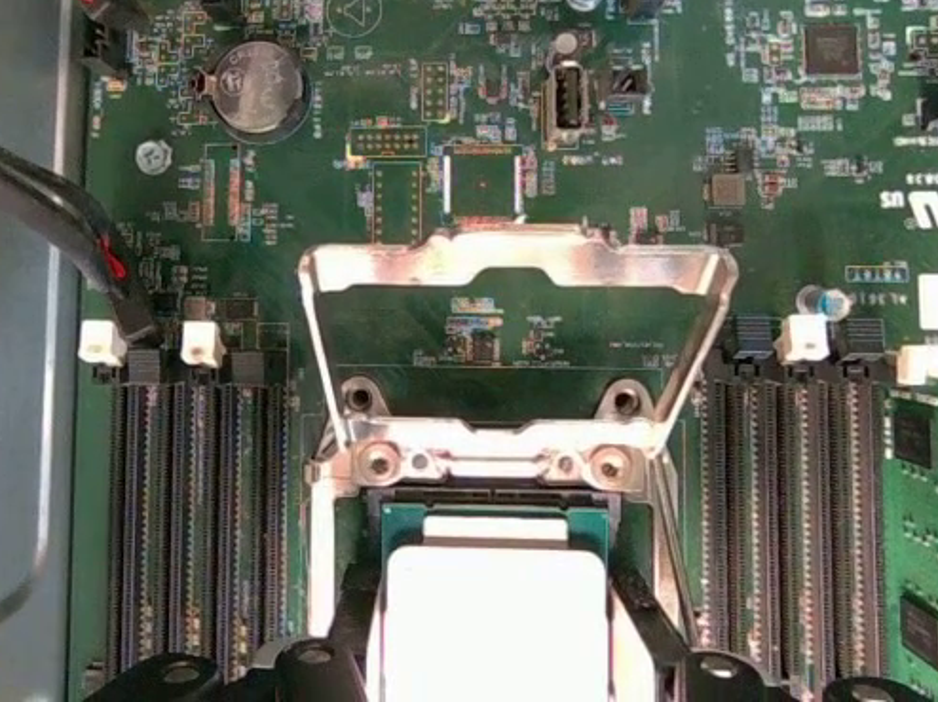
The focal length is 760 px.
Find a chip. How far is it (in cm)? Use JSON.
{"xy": [834, 48], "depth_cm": 15.9}
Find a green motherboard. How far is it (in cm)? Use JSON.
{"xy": [773, 122], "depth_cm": 15.9}
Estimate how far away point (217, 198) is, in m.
0.17
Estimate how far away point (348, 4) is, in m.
0.17
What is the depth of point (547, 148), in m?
0.16
